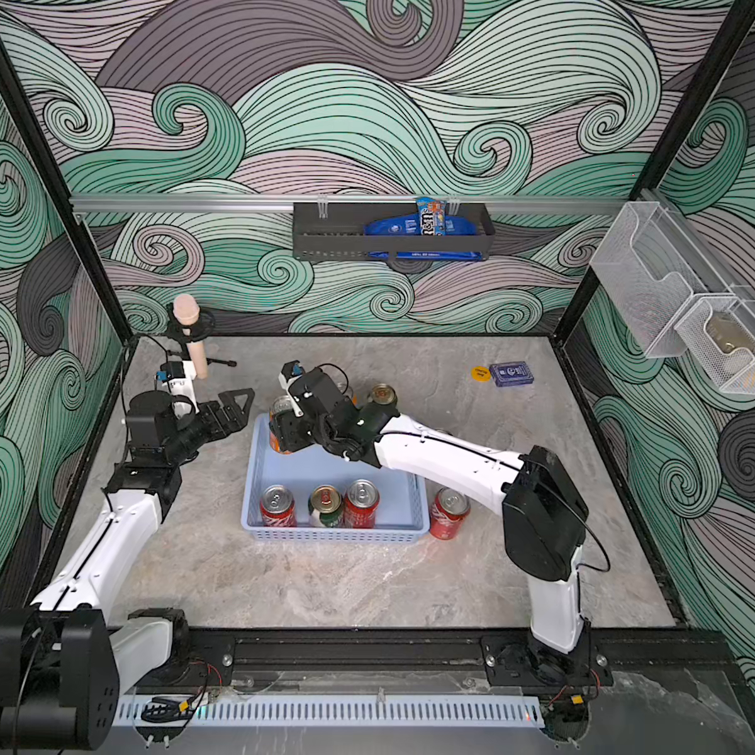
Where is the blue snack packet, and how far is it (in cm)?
(431, 217), 91.9 cm
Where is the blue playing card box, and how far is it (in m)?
(516, 372), 1.133 m
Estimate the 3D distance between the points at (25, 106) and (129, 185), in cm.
20.7
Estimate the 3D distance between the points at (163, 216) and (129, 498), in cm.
68.3
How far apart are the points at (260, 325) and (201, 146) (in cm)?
47.5
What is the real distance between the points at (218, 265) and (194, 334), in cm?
27.0
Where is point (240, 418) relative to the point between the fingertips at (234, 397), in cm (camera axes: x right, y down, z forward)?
2.6, 2.7, -9.3
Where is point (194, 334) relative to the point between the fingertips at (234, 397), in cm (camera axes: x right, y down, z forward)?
-10.1, -12.3, 9.8
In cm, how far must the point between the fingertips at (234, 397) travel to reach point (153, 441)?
22.1
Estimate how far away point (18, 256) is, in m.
0.845
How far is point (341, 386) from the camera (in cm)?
112.9
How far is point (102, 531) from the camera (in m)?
0.513
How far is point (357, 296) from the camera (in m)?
1.193
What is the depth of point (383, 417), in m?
0.636
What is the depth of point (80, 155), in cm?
90.8
